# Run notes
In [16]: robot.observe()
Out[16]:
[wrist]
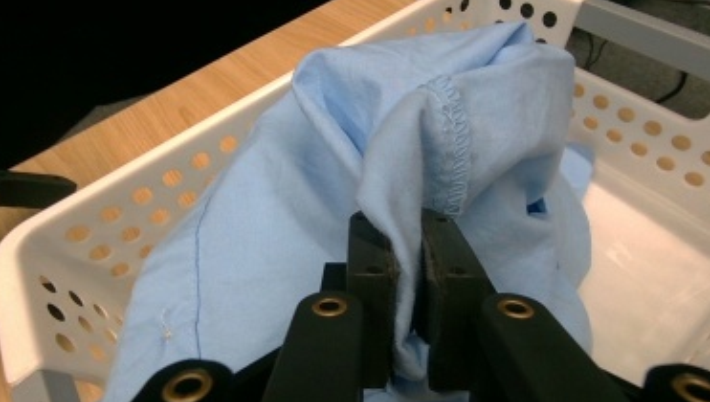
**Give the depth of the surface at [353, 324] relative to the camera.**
64mm.

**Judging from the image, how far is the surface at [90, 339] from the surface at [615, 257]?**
248mm.

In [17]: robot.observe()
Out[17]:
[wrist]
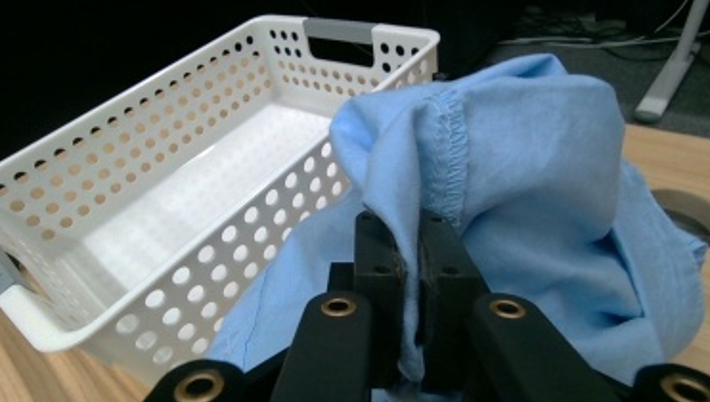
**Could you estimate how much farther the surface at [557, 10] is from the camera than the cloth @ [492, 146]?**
1707mm.

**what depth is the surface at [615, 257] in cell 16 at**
214mm.

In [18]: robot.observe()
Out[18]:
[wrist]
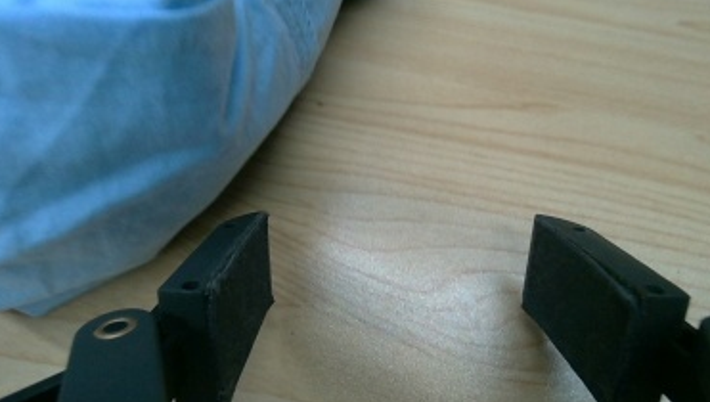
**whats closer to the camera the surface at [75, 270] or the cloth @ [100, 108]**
The cloth @ [100, 108].

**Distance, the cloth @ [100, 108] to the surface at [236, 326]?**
43mm.

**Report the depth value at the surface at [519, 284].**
110mm.

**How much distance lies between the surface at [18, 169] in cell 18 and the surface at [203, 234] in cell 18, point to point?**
57mm.

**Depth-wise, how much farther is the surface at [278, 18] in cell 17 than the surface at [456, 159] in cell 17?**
293mm.

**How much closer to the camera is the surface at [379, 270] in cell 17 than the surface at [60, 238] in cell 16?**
92mm.

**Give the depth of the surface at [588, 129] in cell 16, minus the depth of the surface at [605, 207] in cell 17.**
119mm.

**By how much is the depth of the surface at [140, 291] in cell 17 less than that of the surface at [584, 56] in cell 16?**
1099mm.

